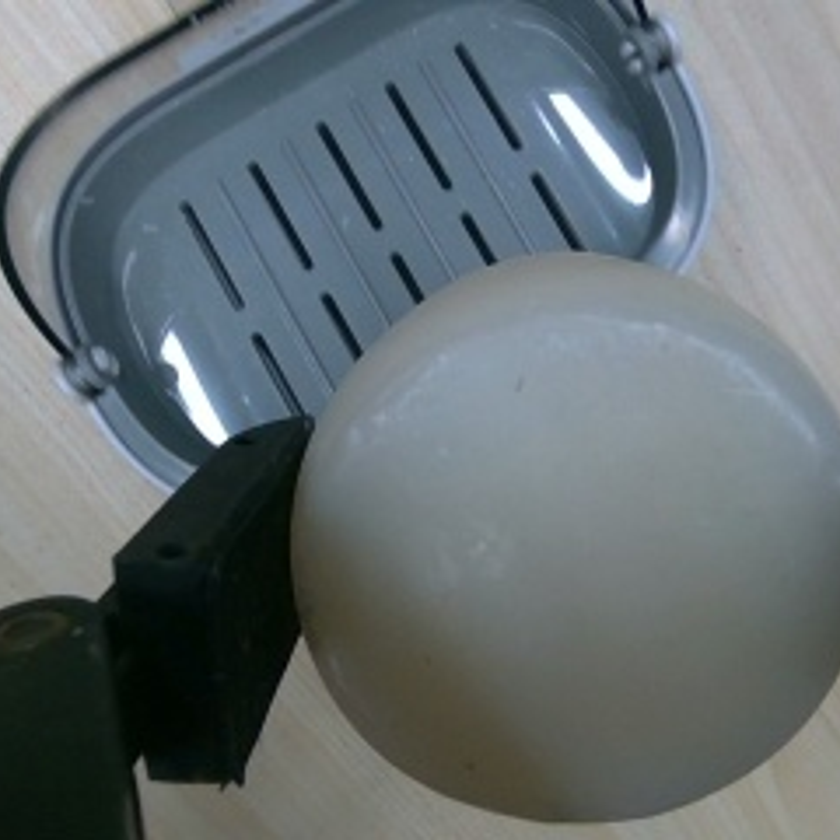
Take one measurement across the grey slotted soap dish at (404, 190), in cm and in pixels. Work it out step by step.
True size ≈ 12.4 cm
Opposite edges: (31, 314), (671, 38)
Size in the image = √((671 − 31)² + (314 − 38)²) = 697 px
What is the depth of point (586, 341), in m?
0.07
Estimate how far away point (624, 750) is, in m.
0.08
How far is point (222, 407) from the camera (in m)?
0.15
